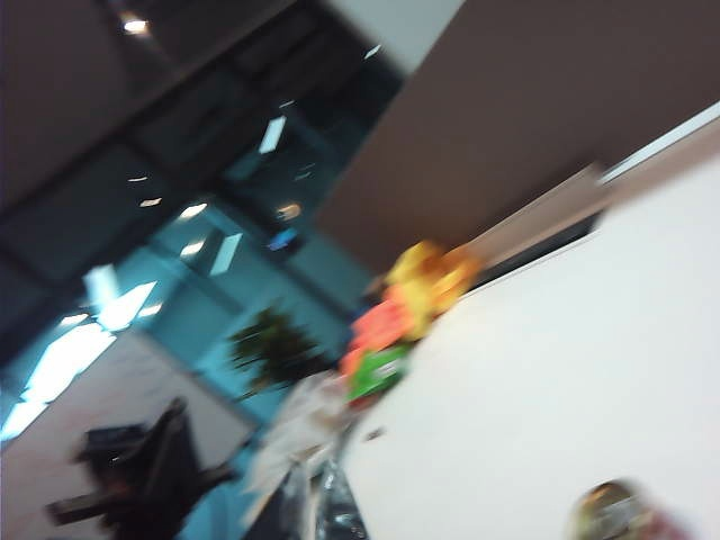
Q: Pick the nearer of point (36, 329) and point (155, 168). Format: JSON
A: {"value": "point (36, 329)"}
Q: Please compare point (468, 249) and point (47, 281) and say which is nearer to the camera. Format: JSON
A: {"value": "point (468, 249)"}
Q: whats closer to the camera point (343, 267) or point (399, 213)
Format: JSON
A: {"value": "point (399, 213)"}
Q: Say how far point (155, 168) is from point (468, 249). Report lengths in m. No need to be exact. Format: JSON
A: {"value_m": 3.3}
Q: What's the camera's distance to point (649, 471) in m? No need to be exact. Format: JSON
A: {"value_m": 0.3}
